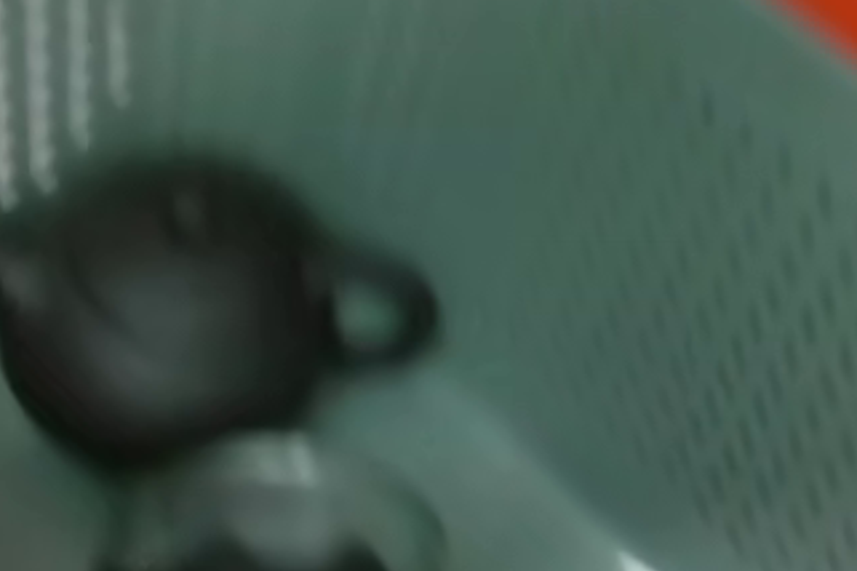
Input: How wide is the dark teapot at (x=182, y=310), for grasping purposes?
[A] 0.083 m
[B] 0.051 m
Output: A
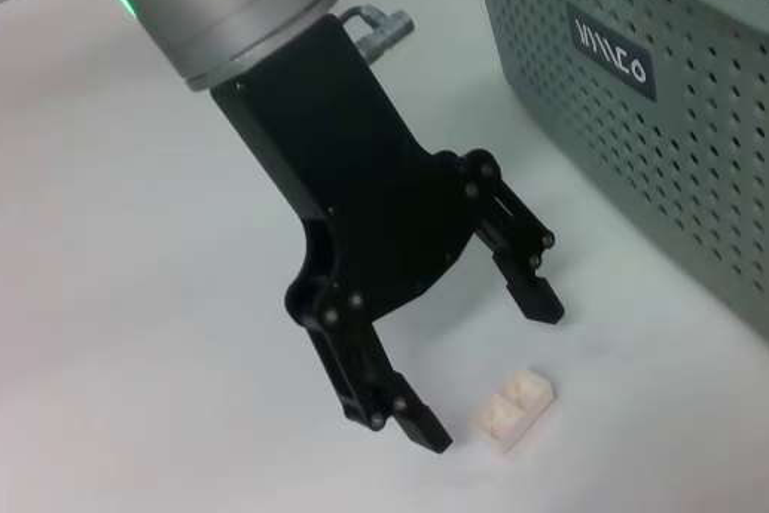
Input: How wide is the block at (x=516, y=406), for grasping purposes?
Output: 0.018 m
